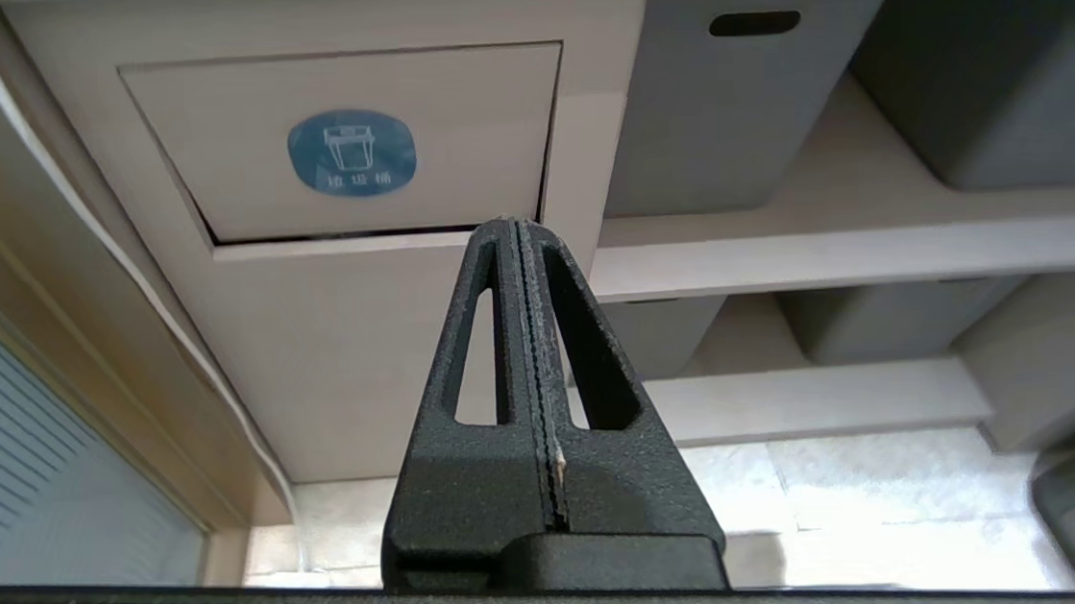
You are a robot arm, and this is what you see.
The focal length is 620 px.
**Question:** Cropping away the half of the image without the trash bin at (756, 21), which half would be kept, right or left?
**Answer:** Right

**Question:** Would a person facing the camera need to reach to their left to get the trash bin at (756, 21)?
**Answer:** Yes

